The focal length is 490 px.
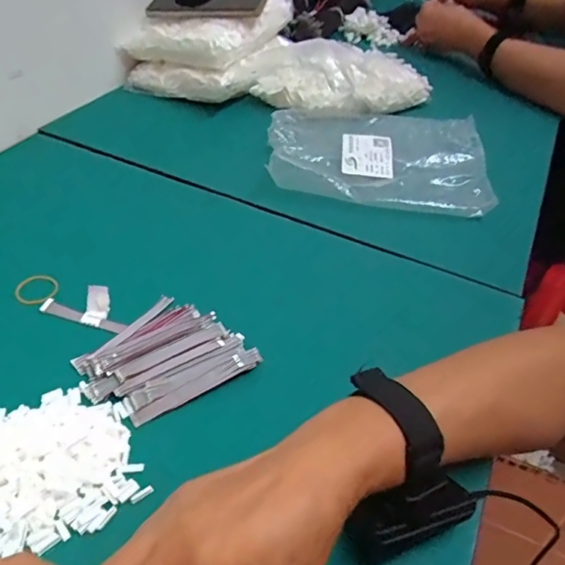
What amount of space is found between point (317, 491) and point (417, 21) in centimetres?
96.9

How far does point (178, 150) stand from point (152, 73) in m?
0.123

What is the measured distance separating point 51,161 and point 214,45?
26.1cm

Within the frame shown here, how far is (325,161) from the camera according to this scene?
59.0 centimetres

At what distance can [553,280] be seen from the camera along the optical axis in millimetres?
998

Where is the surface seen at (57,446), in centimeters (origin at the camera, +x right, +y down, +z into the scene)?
(-14.6, 10.6, 31.9)

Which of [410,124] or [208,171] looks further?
[208,171]

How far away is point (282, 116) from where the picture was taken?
0.614 m

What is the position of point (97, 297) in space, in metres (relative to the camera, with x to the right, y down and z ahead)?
(-0.155, 0.013, 0.413)

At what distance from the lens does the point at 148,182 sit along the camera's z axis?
0.572 metres

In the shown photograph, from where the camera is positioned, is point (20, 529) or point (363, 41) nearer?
point (20, 529)

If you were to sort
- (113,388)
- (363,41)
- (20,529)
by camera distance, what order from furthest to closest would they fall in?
(363,41), (113,388), (20,529)

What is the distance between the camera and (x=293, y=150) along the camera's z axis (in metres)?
0.579

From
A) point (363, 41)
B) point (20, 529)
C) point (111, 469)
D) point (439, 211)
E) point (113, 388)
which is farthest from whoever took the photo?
point (363, 41)

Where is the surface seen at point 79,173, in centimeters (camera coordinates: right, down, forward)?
(-24.0, -13.0, 58.2)

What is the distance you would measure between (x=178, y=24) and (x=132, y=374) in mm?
561

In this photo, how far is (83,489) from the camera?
0.308m

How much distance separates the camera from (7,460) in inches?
12.01

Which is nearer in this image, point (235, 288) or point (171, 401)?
point (171, 401)

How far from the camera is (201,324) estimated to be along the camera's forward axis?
1.307 ft

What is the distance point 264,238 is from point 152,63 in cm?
38.7

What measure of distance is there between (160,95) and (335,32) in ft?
1.500

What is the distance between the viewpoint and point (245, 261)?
1.751ft
